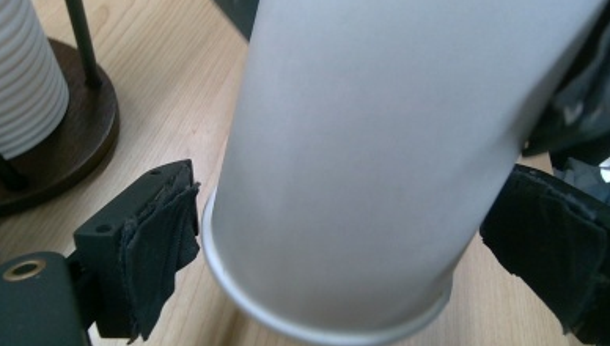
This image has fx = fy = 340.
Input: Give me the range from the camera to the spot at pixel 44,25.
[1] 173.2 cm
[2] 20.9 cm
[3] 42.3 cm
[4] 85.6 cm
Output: [2]
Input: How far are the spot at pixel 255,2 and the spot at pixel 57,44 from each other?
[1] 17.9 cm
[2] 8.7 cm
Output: [1]
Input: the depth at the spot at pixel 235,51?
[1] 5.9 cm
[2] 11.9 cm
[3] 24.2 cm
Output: [3]
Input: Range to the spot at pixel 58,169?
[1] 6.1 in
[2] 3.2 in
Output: [1]
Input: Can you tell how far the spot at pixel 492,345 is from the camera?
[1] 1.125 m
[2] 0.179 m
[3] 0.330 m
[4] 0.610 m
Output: [2]
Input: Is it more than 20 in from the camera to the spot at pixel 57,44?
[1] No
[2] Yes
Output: [1]
